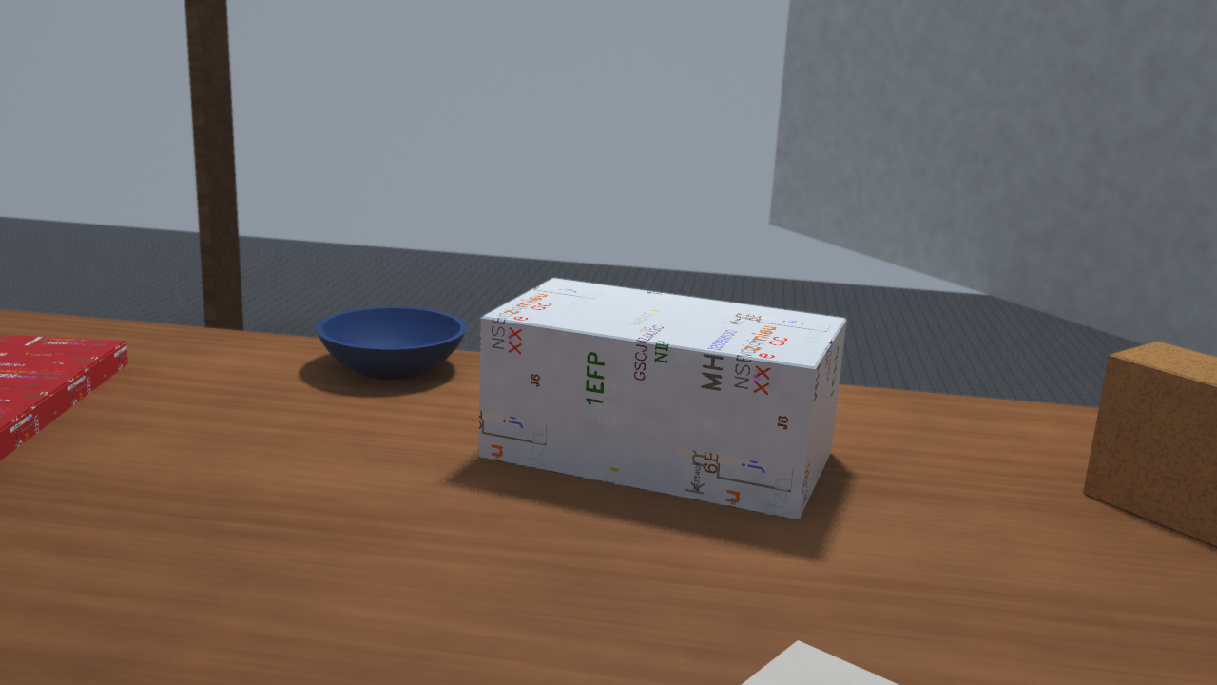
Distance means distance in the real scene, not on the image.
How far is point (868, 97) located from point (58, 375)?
195.58 inches

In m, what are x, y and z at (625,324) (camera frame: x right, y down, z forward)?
(0.007, -0.007, 0.458)

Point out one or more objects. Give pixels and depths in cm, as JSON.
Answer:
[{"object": "bowl", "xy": [391, 334], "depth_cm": 60.9}]

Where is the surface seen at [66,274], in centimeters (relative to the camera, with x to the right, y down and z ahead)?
(-205.8, -25.8, 424.3)

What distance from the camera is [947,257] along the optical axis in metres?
4.81

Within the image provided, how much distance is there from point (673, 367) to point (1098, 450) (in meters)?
0.18

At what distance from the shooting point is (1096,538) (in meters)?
0.43

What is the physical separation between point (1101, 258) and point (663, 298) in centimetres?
407.5

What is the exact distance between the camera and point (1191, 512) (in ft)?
1.43

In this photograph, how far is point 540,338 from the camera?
45.4cm

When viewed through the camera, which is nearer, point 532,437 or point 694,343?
point 694,343

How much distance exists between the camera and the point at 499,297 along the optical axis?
166.43 inches

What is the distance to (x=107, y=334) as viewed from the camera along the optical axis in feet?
2.03

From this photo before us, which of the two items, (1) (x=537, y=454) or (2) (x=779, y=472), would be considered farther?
(1) (x=537, y=454)

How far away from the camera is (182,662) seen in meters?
0.33

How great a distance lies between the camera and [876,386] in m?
3.44

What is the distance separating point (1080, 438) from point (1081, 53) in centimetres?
405.5

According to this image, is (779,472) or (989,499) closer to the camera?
(779,472)
